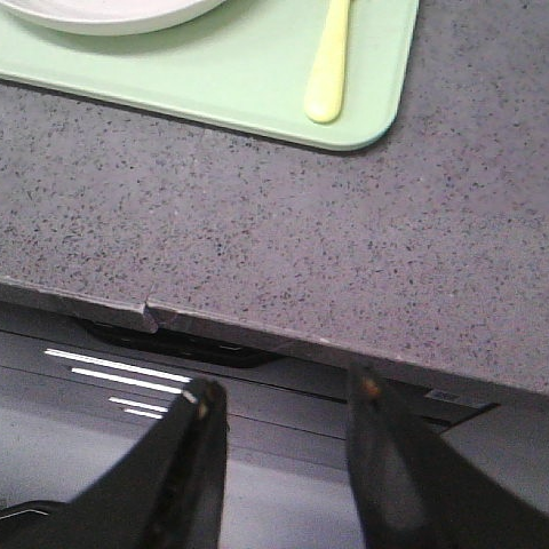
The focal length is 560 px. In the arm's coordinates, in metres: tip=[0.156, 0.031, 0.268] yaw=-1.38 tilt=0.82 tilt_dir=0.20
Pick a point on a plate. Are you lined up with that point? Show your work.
Plate: at (102, 17)
Where the gripper would land, going straight down: (291, 528)
Error right in the picture: about -0.116 m
Error up in the picture: about 0.287 m
Picture right, in the arm's axes = (cos(yaw), sin(yaw)) = (cos(-1.38), sin(-1.38)) = (0.190, -0.982)
Picture up, in the arm's axes = (-sin(yaw), cos(yaw)) = (0.982, 0.190)
Move = error right * picture right + error up * picture up = -0.116 * (0.190, -0.982) + 0.287 * (0.982, 0.190) = (0.260, 0.168) m
New position = tip + move = (0.156, 0.031) + (0.260, 0.168) = (0.416, 0.199) m
Length of the move = sqrt(0.260^2 + 0.168^2) = 0.310 m
Lined up (within 0.02 m)? 0.310 >= 0.02, so no
